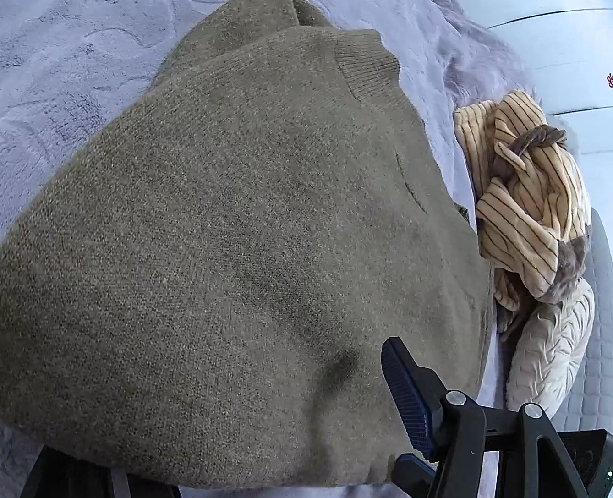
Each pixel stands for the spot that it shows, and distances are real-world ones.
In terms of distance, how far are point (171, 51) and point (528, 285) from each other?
483 millimetres

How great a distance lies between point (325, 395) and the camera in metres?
0.125

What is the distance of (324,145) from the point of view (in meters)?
0.136

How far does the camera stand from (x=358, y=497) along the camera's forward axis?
0.151 meters

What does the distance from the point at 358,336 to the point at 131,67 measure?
0.174 metres

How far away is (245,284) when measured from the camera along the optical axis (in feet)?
0.335

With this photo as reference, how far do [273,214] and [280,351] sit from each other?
5.6 centimetres

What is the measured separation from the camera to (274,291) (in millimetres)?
110

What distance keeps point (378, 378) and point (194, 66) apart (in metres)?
0.184

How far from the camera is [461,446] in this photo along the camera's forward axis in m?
0.052

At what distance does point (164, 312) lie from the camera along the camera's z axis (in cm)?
7.9

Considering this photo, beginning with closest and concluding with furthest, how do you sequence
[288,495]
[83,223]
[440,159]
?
[83,223] < [288,495] < [440,159]

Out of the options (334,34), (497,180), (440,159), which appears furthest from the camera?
(497,180)

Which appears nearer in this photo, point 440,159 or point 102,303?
point 102,303

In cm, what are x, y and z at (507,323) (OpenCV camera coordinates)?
(40.8, 14.3, 45.1)

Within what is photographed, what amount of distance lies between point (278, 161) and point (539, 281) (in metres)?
0.406

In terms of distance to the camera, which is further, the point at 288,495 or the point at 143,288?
the point at 288,495

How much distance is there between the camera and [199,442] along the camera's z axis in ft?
0.238

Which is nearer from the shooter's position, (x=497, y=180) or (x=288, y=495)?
(x=288, y=495)

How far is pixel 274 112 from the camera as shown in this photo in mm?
117

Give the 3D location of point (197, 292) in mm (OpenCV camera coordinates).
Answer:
(-36, 14, 89)

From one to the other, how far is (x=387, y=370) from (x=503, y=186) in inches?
16.33

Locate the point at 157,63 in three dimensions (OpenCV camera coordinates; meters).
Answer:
(-0.071, -0.091, 0.101)
